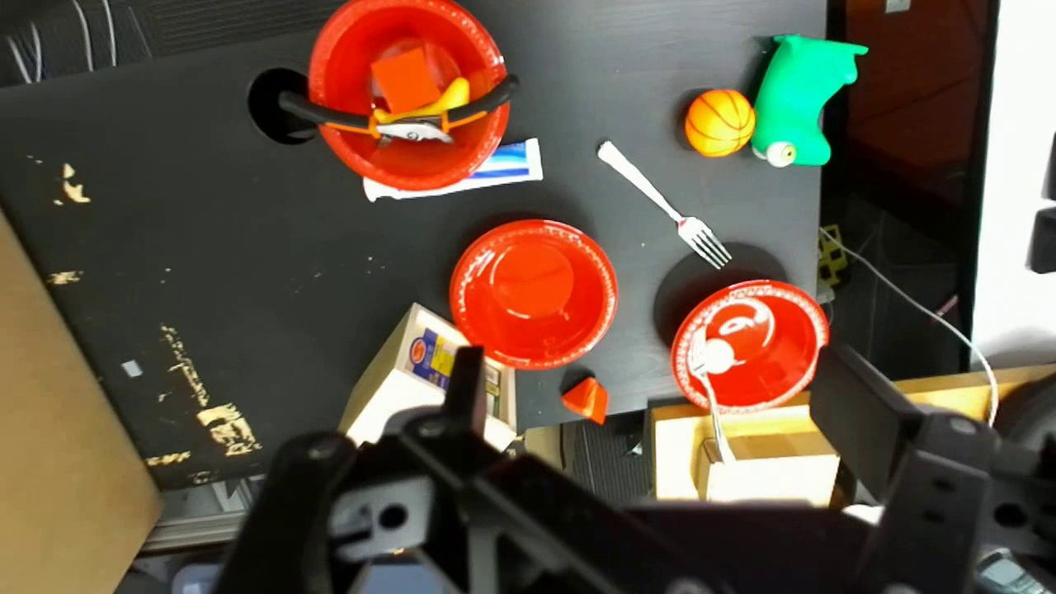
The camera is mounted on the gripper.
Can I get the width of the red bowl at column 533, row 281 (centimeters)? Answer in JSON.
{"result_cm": 17.6}

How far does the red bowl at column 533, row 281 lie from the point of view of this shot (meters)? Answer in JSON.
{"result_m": 0.684}

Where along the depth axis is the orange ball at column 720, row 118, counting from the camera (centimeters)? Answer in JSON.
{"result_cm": 55.6}

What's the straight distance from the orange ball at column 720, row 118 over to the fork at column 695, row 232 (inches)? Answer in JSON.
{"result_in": 5.7}

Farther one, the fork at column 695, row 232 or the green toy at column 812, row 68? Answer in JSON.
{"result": "fork"}

